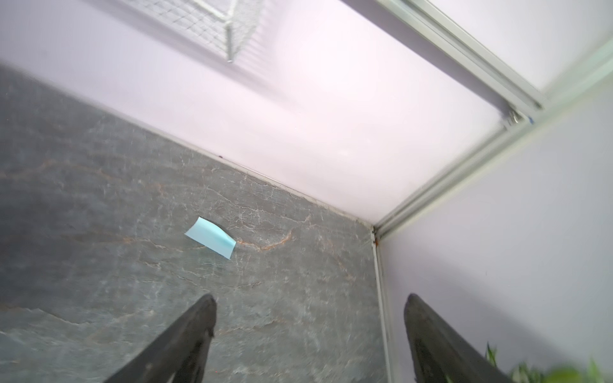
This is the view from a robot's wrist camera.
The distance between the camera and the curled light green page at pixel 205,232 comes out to 14.9 inches.
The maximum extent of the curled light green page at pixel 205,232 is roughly 3.2 inches.
